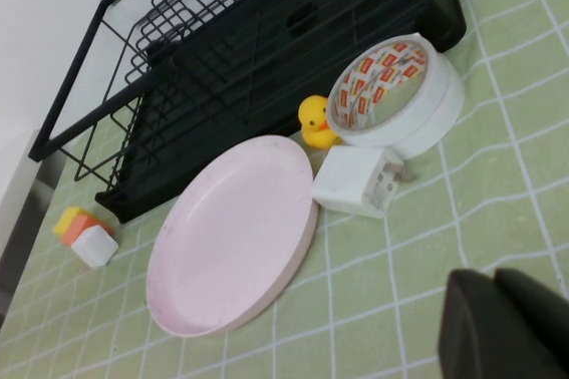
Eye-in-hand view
To bring the plate seen at (235, 236) over to the rack seen at (249, 30), does the robot need to move it down or up in the image?
A. down B. up
B.
Estimate the width of the white charger block seen at (355, 182): is it below 4 cm?
A. No B. Yes
A.
Is the white tape roll narrow enough for the robot's fingers, which open to 20 cm?
A. Yes B. No
A.
The direction from the plate seen at (235, 236) to the white tape roll in the image: down or up?
A. up B. down
A.
For a robot that picked up the white charger block seen at (355, 182), which way would it carry it to reach the rack seen at (249, 30), left or right in the frame?
A. left B. right
A.
